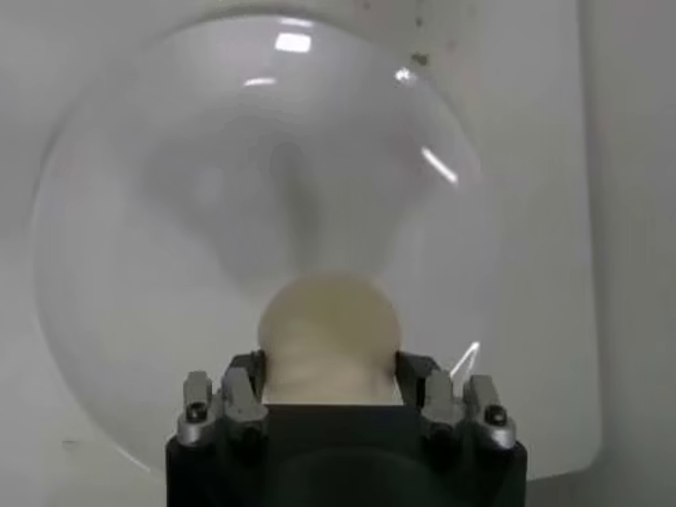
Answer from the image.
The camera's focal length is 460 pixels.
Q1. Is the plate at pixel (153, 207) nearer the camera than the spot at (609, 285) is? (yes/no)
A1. Yes.

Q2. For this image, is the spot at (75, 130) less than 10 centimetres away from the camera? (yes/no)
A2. No.

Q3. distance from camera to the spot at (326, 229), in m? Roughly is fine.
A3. The estimated depth of the spot at (326, 229) from the camera is 0.33 metres.

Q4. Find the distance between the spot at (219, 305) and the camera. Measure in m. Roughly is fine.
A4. The depth of the spot at (219, 305) is 0.30 metres.

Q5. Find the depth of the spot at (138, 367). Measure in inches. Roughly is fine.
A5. The depth of the spot at (138, 367) is 11 inches.

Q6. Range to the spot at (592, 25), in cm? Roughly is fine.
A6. The camera is separated from the spot at (592, 25) by 39 centimetres.

